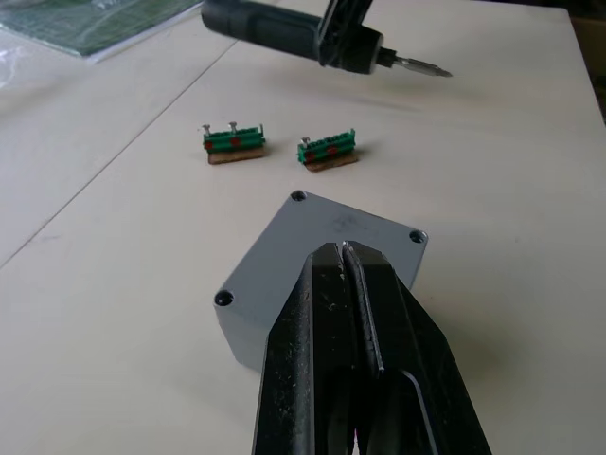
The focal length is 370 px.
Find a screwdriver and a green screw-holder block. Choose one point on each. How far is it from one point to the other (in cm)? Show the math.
Screwdriver: at (335, 40), depth ≈ 28.3 cm
Green screw-holder block: at (333, 146), depth ≈ 28.4 cm
Gap across the image ≈ 8.1 cm
Depth gap = 28.4 - 28.3 = 0.1 cm
Total distance = √(gap across the image² + depth gap²) = √(8.1² + 0.1²) = 8.1 cm
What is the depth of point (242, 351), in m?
0.175
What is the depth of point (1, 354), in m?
0.195
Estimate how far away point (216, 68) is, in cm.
39.9
